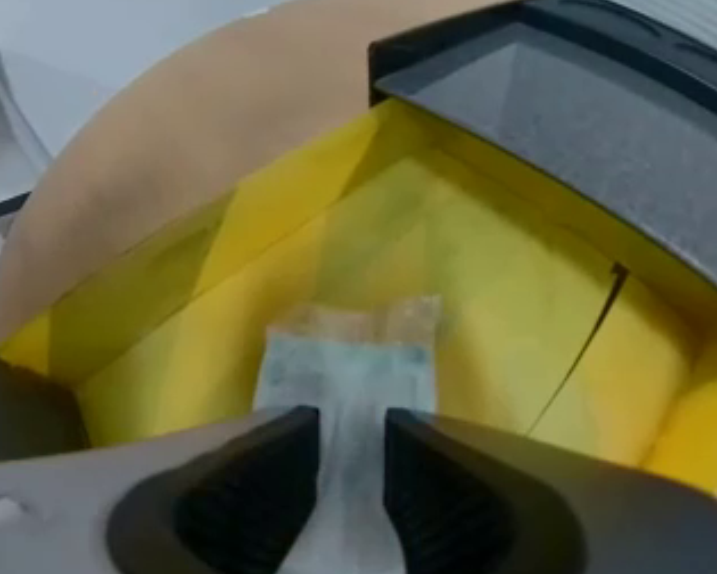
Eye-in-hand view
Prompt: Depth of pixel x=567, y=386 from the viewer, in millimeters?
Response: Around 134 mm.

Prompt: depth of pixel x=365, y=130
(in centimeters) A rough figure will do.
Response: 17 cm, roughly.

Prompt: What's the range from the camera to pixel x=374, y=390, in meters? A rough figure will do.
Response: It's about 0.13 m away.

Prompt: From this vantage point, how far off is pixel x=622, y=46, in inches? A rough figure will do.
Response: Somewhere near 6 in.

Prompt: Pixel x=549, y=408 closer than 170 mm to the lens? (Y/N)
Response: Y

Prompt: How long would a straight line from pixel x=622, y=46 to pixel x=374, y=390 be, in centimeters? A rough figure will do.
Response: Approximately 25 cm.

